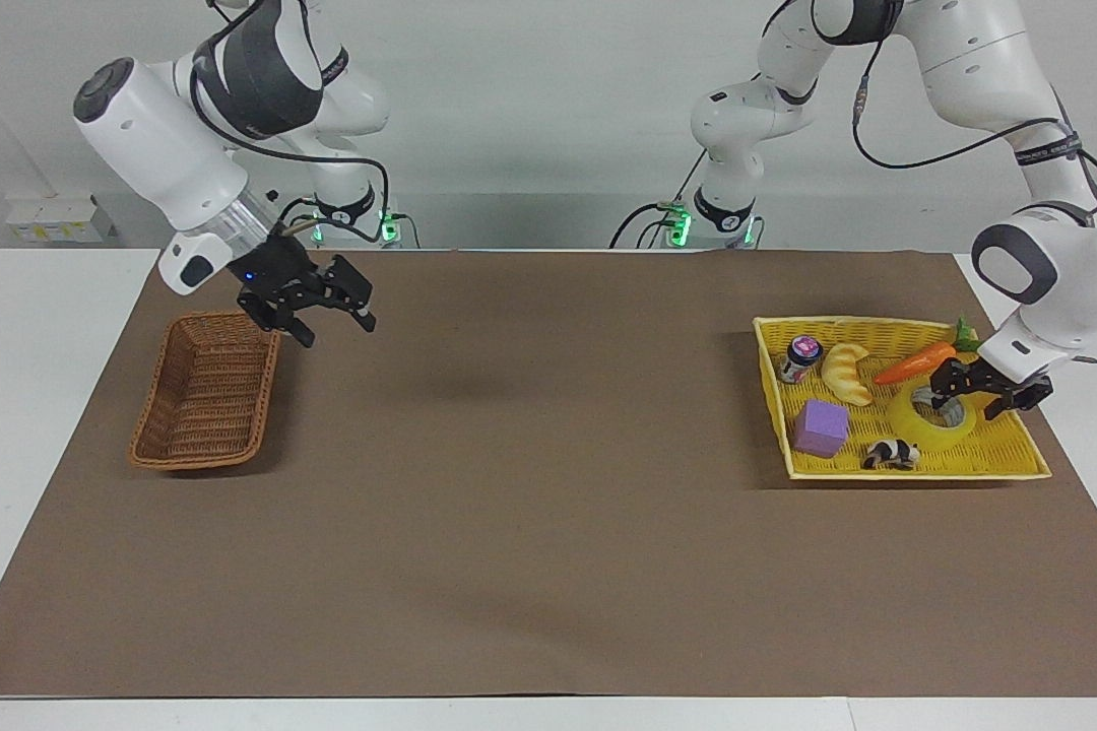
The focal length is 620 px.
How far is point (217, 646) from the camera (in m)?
0.808
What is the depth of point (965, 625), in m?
0.837
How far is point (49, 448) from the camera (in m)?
0.974
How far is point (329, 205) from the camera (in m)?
1.274
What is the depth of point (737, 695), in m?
0.781
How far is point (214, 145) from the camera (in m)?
0.574
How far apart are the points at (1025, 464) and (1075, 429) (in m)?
0.191
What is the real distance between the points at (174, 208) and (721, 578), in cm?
79.9
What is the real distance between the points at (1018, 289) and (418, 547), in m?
0.855
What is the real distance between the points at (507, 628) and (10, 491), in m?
0.765
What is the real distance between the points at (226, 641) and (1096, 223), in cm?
122.8
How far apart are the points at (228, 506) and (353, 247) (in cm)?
63.7
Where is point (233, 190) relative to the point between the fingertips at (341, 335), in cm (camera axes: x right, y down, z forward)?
-5.1, -12.8, -17.7
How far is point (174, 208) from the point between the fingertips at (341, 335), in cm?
24.1
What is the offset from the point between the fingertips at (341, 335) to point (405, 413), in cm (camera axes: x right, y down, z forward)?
3.0, 11.6, 25.8
